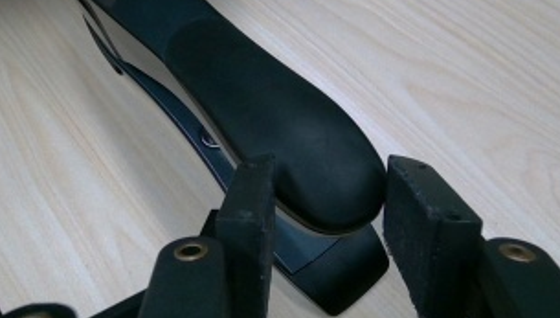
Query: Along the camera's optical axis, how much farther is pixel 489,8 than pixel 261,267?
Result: 17.9 cm
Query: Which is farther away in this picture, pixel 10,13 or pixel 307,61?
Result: pixel 10,13
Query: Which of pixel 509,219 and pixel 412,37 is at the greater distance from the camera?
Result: pixel 412,37
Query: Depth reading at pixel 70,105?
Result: 25.0 cm
